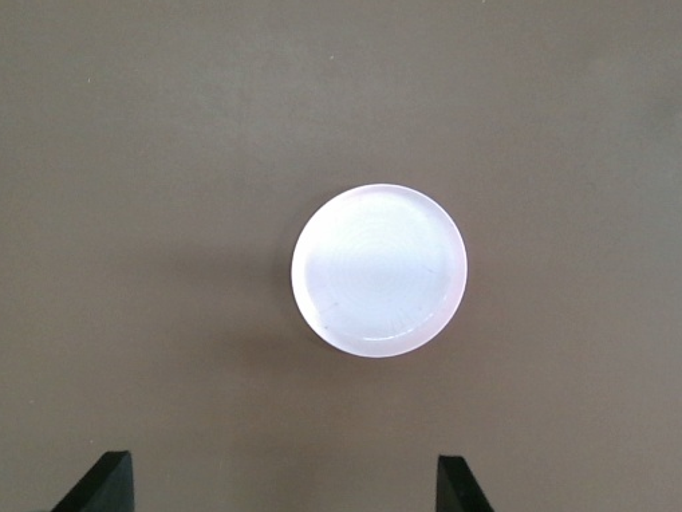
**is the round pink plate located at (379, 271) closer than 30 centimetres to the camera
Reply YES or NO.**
NO

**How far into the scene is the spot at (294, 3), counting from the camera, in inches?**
Approx. 20.3 inches

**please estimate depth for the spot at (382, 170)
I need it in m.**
Approx. 0.548 metres

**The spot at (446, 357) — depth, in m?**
Approx. 0.586 metres

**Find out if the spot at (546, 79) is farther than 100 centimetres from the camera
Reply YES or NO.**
NO

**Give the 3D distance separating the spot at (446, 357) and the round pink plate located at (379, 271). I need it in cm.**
Approx. 12.7 centimetres

